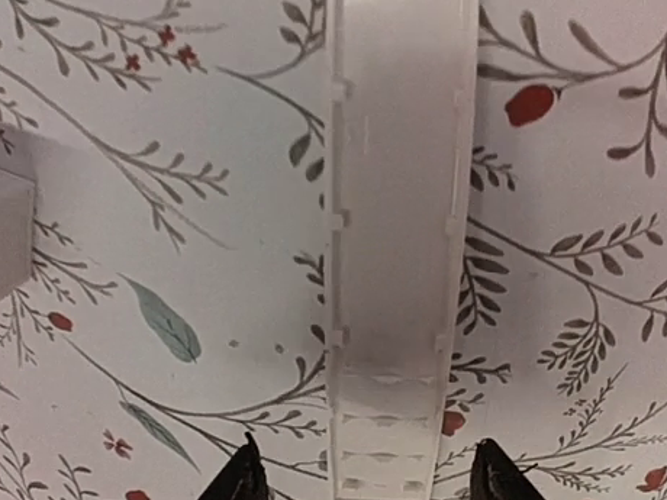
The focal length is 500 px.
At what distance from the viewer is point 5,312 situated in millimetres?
127

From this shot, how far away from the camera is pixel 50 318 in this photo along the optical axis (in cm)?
12.5

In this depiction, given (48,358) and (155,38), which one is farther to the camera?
(48,358)

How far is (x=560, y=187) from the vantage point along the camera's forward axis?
9.6cm

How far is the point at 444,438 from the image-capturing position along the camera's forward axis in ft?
0.405

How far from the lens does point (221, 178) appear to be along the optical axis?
0.341 ft

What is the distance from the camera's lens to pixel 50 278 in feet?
0.393

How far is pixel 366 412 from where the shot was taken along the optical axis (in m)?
0.122

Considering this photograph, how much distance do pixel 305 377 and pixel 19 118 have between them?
0.097 meters

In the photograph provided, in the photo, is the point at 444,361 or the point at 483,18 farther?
the point at 444,361

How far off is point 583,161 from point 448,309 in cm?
4.4

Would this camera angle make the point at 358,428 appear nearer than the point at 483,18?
No

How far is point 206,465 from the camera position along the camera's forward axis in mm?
137

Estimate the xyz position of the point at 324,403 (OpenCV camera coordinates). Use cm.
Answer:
(-0.3, 3.9, 12.3)

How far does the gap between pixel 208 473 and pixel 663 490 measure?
14.8 centimetres

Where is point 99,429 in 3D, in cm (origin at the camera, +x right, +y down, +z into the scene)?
(-7.4, 5.8, 13.8)

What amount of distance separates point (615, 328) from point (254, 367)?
0.090 m

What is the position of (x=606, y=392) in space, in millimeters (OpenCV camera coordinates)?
(71, 39, 114)

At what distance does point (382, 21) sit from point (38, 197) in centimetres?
9.4

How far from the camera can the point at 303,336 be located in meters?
0.116
